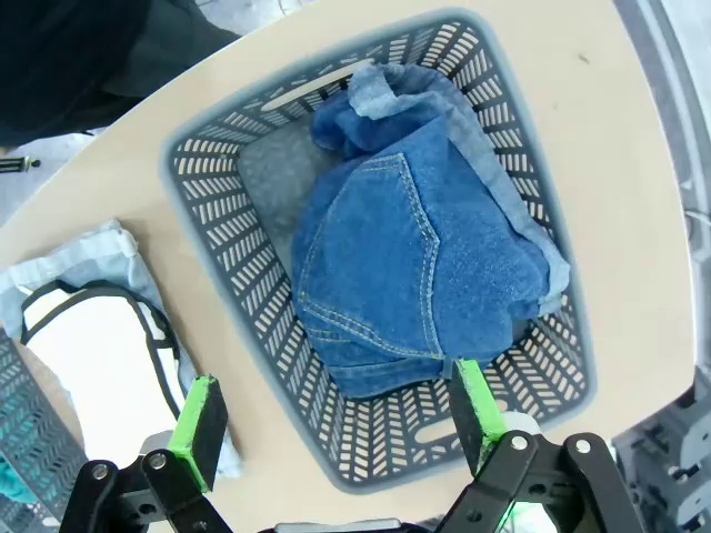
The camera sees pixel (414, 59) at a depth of 280 millimeters.
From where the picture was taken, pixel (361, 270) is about 278 millimeters away.
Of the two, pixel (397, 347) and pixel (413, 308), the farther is pixel (397, 347).
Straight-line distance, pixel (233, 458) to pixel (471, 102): 428 millimeters.
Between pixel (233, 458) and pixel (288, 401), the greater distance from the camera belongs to pixel (233, 458).
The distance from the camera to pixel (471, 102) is 286 millimeters.
